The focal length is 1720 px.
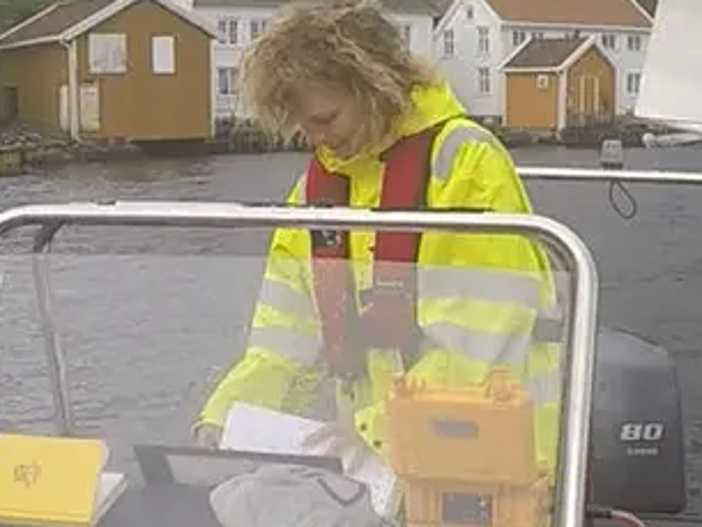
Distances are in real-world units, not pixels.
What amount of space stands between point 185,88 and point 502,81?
20529 mm

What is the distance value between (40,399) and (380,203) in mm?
825

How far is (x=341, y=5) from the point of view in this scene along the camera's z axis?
11.7 feet

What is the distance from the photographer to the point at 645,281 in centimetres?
2093

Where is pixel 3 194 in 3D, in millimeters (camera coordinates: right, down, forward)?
(-7774, -1533, 38649)

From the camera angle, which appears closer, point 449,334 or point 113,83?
point 449,334

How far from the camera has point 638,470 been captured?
204 inches

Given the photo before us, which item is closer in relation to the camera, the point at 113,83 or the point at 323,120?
the point at 323,120

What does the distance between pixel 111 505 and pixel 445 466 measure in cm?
59

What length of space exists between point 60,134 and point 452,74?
2031 inches

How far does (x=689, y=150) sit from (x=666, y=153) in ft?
33.2

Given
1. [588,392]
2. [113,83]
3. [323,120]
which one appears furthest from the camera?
[113,83]

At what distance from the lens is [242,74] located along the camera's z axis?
3676 mm

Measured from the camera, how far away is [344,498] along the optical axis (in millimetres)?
2756

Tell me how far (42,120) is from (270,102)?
5393cm

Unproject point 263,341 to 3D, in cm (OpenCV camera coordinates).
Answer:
(-16, 14, 315)

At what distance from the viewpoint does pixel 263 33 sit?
3.64 meters

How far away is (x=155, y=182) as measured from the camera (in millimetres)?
41011

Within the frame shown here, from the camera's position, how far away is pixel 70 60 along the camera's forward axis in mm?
53758

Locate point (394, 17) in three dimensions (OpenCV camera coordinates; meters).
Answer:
(0.10, -0.55, 3.93)

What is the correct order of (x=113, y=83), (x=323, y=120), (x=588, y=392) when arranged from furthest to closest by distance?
(x=113, y=83) → (x=323, y=120) → (x=588, y=392)

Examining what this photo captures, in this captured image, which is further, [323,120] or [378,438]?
[323,120]

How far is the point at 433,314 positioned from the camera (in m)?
2.95
